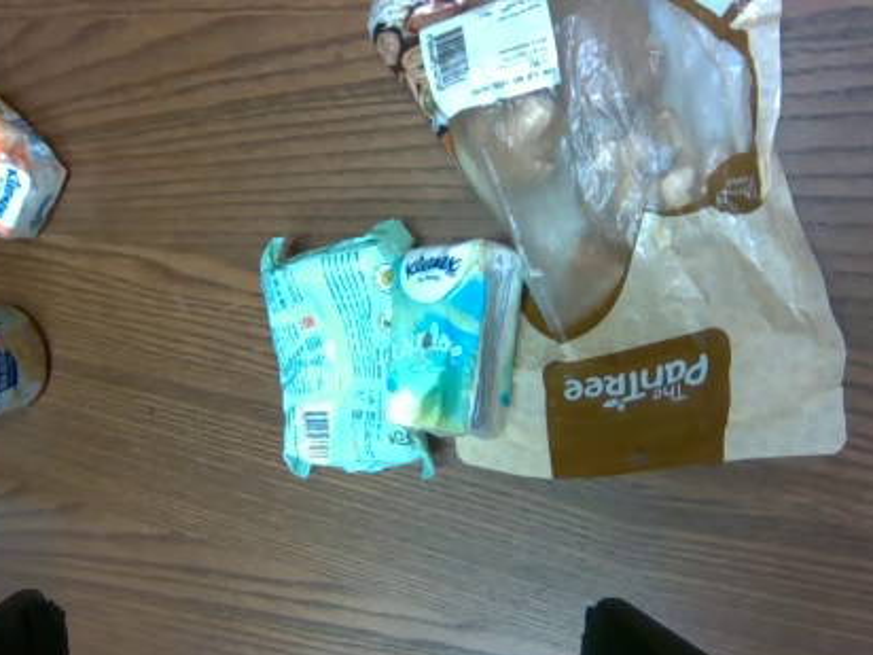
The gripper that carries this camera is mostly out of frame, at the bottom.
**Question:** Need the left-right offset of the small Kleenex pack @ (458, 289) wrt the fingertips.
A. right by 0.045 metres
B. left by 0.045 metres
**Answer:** A

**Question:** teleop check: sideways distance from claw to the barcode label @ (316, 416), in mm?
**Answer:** left by 11 millimetres

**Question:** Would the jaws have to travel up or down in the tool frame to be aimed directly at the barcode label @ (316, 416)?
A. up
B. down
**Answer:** B

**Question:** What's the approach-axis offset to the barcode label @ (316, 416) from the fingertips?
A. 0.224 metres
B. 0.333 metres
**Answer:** A

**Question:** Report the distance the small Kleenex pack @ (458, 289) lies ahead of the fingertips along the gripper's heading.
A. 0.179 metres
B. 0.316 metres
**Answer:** A

